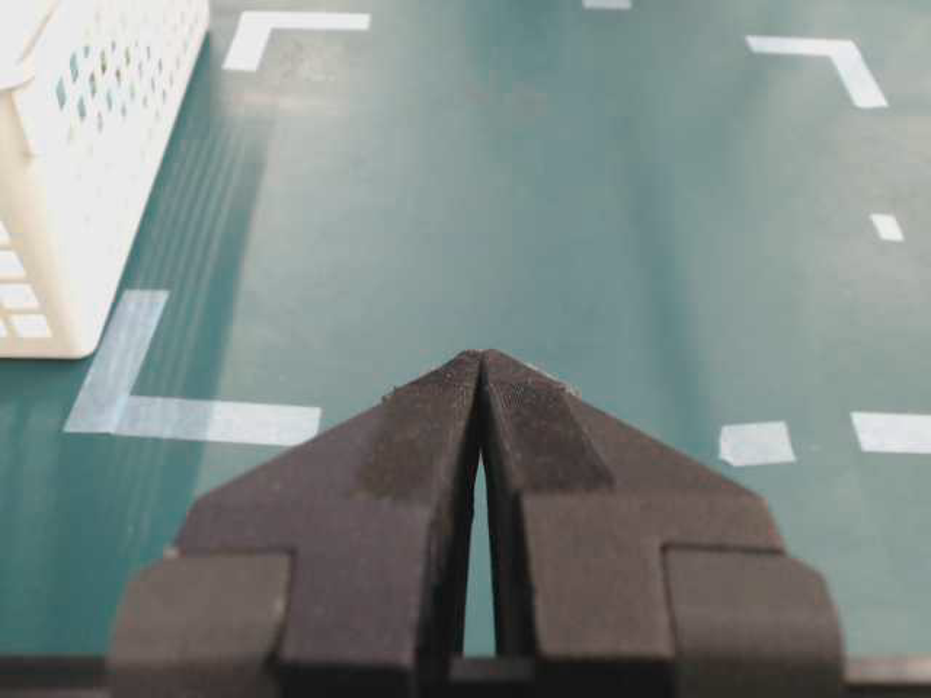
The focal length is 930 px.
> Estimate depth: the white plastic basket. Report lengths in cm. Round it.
33 centimetres, roughly.
